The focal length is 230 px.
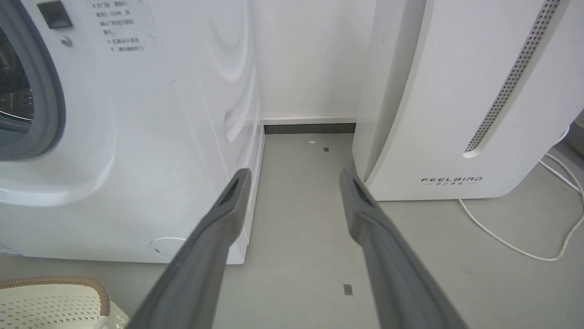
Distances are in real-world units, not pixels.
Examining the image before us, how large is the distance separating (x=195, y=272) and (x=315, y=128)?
835 mm

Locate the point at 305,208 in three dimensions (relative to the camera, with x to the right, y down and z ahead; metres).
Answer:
(0.037, 0.126, 0.616)

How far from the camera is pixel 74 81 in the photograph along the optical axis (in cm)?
22.8

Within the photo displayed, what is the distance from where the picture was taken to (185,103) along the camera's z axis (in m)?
0.229

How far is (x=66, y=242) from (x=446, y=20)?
2.505ft

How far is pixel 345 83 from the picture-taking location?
0.735m

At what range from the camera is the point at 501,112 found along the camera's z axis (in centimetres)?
40.3

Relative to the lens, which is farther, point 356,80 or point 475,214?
point 356,80

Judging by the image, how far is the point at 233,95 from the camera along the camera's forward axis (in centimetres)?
41.8

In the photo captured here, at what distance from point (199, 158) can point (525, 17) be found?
482mm

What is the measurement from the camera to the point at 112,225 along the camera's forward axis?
1.231 feet

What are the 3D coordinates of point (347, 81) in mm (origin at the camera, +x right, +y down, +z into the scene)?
(184, -263, 730)

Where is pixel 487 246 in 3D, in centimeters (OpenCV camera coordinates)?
(46.0, 19.7, 51.1)

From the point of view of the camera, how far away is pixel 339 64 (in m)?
0.695

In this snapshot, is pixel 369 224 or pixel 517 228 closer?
pixel 369 224

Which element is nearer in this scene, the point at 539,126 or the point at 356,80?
the point at 539,126

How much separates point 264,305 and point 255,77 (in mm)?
589

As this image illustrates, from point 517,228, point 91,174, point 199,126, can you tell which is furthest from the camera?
point 517,228

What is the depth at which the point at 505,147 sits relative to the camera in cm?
45.5

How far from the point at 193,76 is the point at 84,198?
260mm

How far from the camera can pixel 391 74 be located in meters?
0.409

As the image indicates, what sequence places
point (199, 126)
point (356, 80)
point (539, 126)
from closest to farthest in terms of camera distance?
point (199, 126)
point (539, 126)
point (356, 80)

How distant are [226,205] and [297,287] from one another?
452mm
